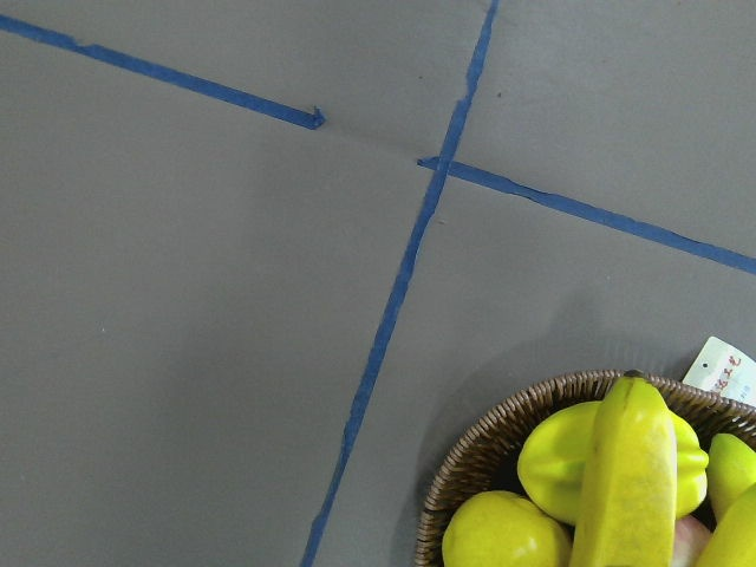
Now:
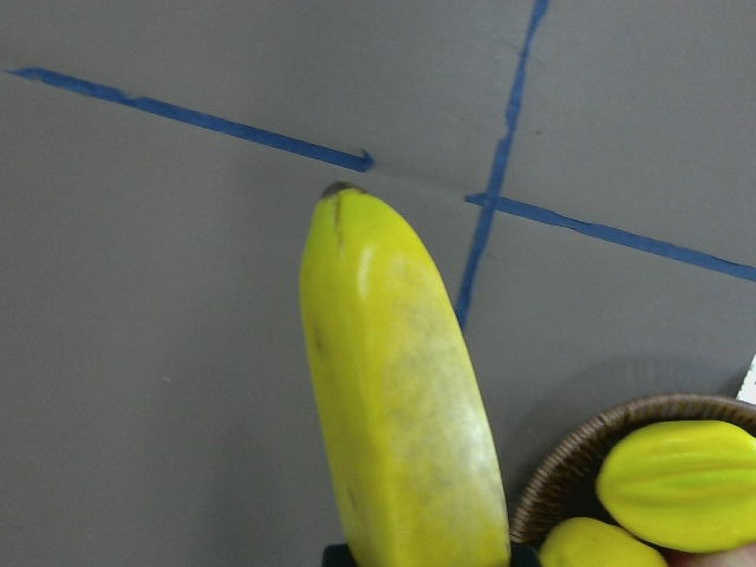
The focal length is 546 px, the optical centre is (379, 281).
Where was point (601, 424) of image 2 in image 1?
[528, 398]
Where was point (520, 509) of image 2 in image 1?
[437, 477]
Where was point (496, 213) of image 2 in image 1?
[448, 178]
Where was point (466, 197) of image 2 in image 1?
[418, 160]
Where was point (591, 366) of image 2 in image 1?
[534, 340]
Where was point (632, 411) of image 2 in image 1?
[561, 386]
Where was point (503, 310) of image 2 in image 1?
[449, 278]
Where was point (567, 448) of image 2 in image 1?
[491, 420]
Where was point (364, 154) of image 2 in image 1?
[316, 111]
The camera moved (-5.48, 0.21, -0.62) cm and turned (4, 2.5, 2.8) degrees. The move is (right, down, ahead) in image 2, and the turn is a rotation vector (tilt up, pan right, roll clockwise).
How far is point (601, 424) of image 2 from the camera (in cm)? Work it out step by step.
Match in image 1: (528, 398)
Lens distortion: small
With the camera's turn undone = (528, 398) rotated by (-4, -2.5, -2.8) degrees = (511, 430)
Shift in x = 511 - 601 = -90 px
Pixels from centre = 511 - 379 = 132 px
Depth = (focal length · move right - pixels from centre · move ahead) / shift = (546 · (-5.48) - 132 · (-0.62)) / (-90) = (-2992.08 - (-81.84)) / (-90) = -2910.24 / (-90) = 32.3 cm
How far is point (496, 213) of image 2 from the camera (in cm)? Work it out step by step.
Match in image 1: (448, 178)
Lens distortion: small
With the camera's turn undone = (448, 178) rotated by (-4, -2.5, -2.8) degrees = (419, 215)
Shift in x = 419 - 496 = -77 px
Pixels from centre = 419 - 379 = 40 px
Depth = (focal length · move right - pixels from centre · move ahead) / shift = (546 · (-5.48) - 40 · (-0.62)) / (-77) = (-2992.08 - (-24.8)) / (-77) = -2967.28 / (-77) = 38.5 cm
